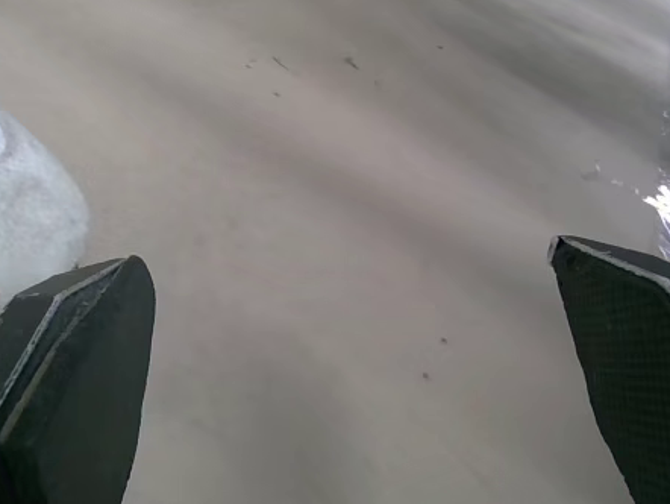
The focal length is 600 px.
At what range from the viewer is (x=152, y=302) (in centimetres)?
9.9

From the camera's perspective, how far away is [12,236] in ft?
0.397

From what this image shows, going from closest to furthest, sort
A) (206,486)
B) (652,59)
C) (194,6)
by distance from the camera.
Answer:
(206,486) < (194,6) < (652,59)

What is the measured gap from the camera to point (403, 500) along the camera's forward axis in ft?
0.468

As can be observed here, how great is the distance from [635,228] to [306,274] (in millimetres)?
160

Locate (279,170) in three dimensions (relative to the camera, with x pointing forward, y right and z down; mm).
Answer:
(202, -19, -28)

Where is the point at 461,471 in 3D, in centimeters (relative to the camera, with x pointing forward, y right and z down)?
(15.3, 3.1, 5.4)

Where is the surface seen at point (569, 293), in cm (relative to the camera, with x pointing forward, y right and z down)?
(10.0, 3.8, 0.7)

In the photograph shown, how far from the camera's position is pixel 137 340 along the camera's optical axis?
9.0cm

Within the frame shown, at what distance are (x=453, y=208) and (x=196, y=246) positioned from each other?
101mm

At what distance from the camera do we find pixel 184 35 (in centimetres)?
23.2

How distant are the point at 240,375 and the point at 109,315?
0.073 meters

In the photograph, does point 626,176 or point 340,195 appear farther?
point 626,176

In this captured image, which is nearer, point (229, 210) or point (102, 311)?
point (102, 311)

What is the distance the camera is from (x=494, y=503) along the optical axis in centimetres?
15.0

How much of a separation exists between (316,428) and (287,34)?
0.183 metres

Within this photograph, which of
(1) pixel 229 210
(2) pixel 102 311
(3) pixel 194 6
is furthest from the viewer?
(3) pixel 194 6

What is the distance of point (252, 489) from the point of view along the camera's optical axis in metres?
0.130

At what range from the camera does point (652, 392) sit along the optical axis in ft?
0.253

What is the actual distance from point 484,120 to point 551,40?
5.13 inches

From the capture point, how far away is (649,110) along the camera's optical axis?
347 mm

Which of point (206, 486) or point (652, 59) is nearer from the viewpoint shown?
point (206, 486)

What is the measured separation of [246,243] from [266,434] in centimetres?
5.8
